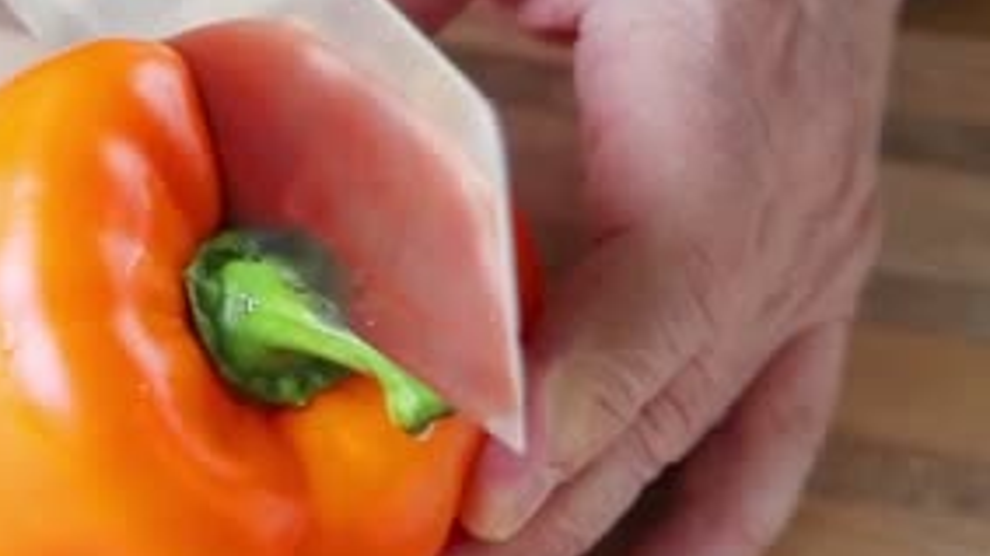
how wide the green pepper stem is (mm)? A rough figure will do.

21 millimetres.

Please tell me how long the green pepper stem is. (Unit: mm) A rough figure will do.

38 millimetres.

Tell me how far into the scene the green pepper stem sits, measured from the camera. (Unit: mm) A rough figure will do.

484 millimetres.

